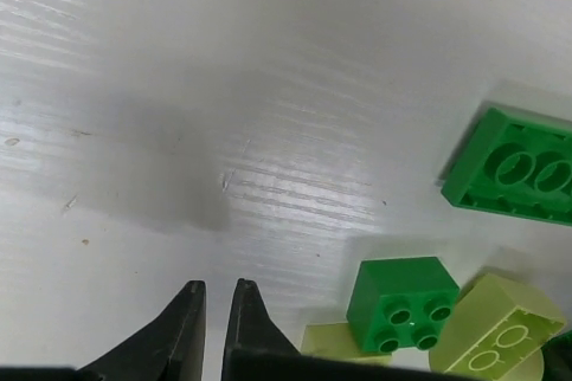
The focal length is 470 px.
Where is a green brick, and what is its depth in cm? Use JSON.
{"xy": [403, 297], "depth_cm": 16.7}
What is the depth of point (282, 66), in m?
0.130
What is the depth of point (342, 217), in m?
0.165
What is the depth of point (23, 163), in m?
0.138
